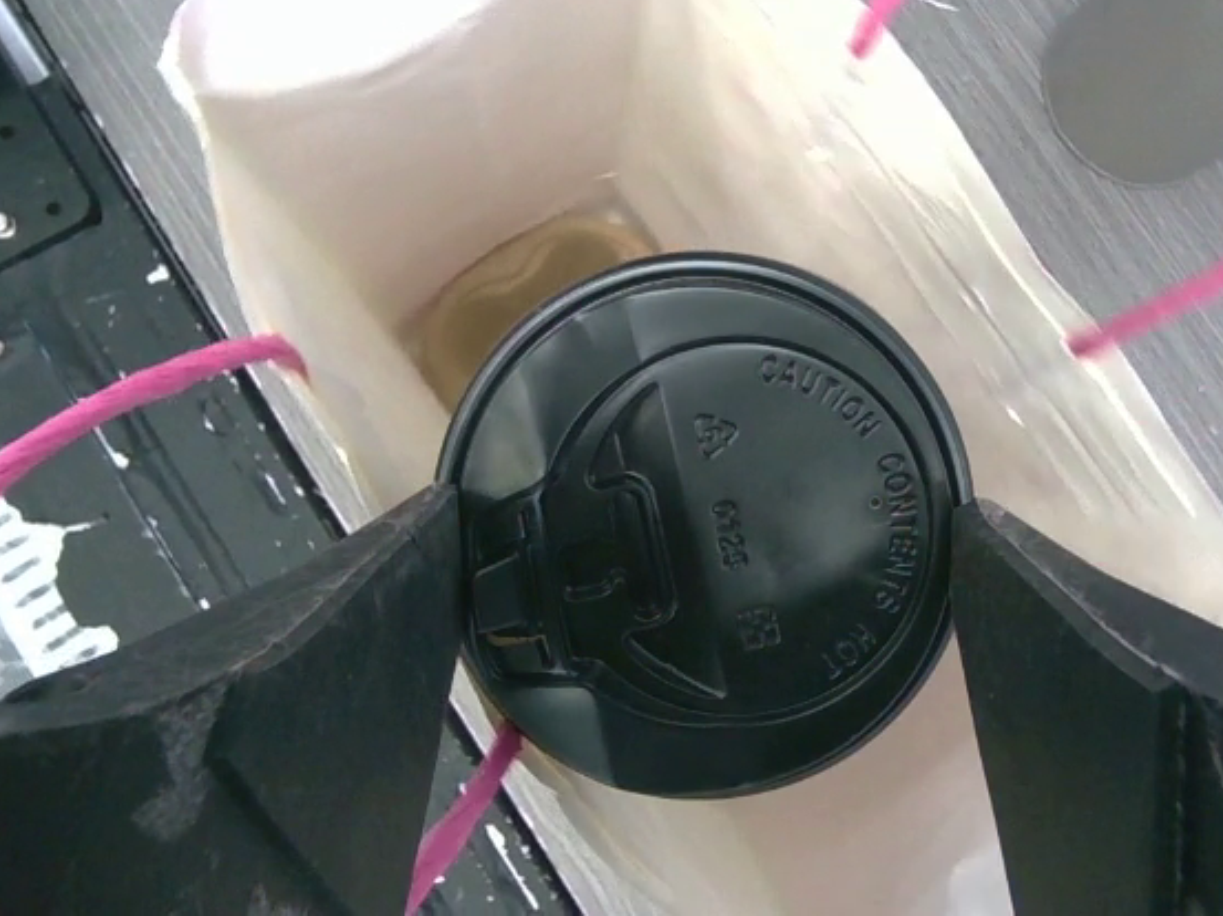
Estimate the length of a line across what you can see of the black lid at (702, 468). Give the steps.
Actual size ~ 8.2 cm
Opposite edges: (673, 258), (748, 790)
Apparent size = sqrt((748 - 673)**2 + (790 - 258)**2) = 537 px
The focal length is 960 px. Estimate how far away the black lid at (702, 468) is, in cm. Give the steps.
Distance from the camera = focal length * actual size / apparent size = 960 * 8.2 / 537 = 14.7 cm
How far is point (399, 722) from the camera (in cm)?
11.4
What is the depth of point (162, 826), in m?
0.066
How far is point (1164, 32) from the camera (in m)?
0.389
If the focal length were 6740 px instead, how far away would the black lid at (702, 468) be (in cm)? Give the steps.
Distance from the camera = focal length * actual size / apparent size = 6740 * 8.2 / 537 = 102.9 cm
